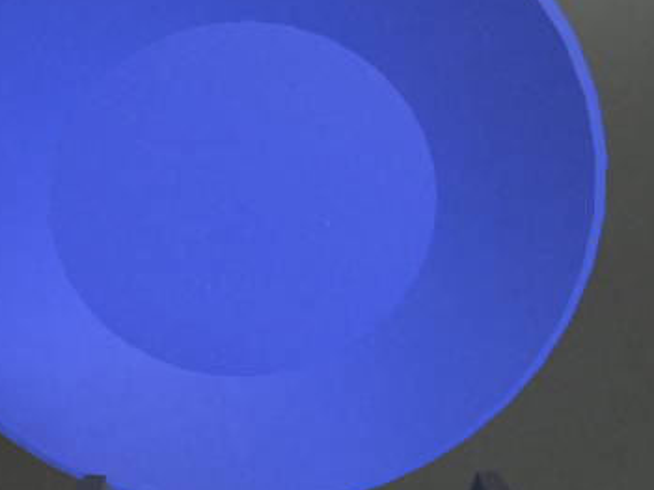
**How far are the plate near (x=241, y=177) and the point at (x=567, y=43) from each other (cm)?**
7.8

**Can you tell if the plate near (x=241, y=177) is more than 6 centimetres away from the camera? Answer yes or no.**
yes

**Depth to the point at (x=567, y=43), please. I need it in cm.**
11.6

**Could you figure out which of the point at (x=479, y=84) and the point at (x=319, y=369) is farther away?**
point at (x=319, y=369)

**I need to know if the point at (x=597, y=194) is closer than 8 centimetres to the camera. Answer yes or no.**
no

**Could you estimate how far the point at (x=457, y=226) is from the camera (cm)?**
15.1

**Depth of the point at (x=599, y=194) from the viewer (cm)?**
13.3

